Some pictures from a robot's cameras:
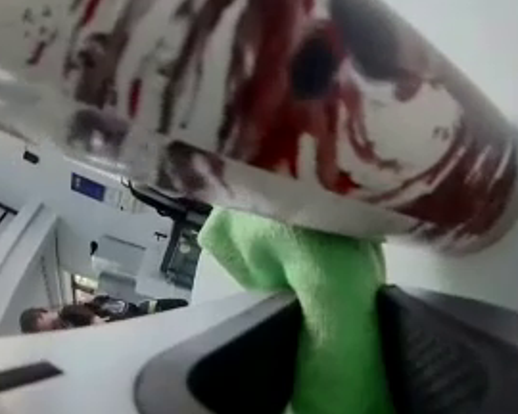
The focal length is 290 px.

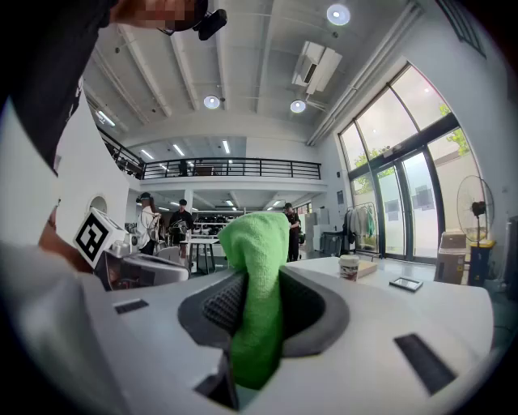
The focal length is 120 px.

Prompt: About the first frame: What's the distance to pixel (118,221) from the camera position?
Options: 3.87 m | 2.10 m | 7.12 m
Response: 3.87 m

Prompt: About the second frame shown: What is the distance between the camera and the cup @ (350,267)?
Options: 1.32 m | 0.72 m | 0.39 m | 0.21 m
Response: 0.39 m

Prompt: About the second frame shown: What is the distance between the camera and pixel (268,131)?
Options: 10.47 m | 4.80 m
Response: 4.80 m

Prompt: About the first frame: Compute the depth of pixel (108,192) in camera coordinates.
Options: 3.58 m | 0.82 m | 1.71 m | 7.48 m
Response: 3.58 m

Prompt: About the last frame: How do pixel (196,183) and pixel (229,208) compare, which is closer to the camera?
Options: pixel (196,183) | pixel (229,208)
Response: pixel (196,183)

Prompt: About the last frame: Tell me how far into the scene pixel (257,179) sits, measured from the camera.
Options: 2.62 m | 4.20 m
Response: 4.20 m

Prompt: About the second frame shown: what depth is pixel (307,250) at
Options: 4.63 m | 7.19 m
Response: 4.63 m

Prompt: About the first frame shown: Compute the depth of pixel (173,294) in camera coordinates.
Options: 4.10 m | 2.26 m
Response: 4.10 m

